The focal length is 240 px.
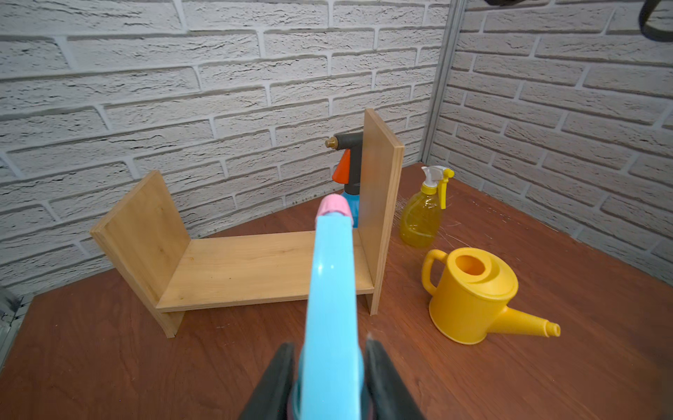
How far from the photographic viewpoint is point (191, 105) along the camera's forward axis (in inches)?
18.93

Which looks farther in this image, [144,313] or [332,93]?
[332,93]

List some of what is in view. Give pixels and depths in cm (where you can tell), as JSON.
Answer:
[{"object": "yellow watering can", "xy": [470, 294], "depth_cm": 33.1}, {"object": "shelf rack", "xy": [255, 266], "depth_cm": 41.2}, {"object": "translucent yellow spray bottle", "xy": [421, 218], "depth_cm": 51.7}, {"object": "light-blue spray bottle", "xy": [330, 287]}, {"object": "blue pump sprayer", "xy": [349, 163], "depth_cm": 45.8}]

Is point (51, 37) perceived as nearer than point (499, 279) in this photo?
No

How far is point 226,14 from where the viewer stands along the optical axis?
0.438 meters

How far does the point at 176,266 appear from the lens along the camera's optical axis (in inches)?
16.20

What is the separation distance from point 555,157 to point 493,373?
21.37 inches

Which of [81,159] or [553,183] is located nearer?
[81,159]

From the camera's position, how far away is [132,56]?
40.4cm

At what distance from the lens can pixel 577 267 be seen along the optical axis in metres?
0.504

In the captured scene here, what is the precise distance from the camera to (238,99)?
0.518m

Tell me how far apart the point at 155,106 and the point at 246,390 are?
49.7cm

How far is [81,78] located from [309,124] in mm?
429

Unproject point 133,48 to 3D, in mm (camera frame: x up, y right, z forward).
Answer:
(267, -334, 399)

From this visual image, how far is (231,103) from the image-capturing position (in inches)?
20.32

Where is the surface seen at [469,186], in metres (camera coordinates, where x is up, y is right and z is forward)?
(0.087, 0.431, 0.736)

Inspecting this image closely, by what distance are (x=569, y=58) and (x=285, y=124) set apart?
0.661m

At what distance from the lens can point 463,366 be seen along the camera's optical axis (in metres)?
0.363
